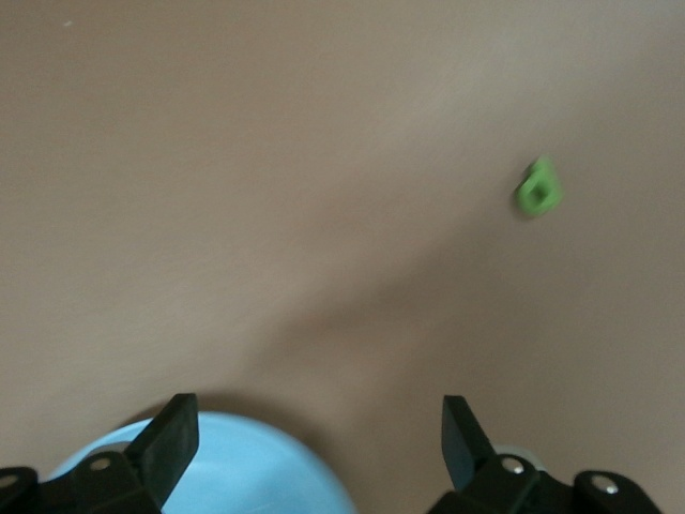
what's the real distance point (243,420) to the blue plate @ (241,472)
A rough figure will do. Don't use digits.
five centimetres

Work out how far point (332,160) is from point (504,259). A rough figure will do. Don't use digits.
thirteen centimetres

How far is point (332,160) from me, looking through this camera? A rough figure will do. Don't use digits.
twenty-seven centimetres

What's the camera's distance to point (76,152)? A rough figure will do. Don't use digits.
twenty-six centimetres

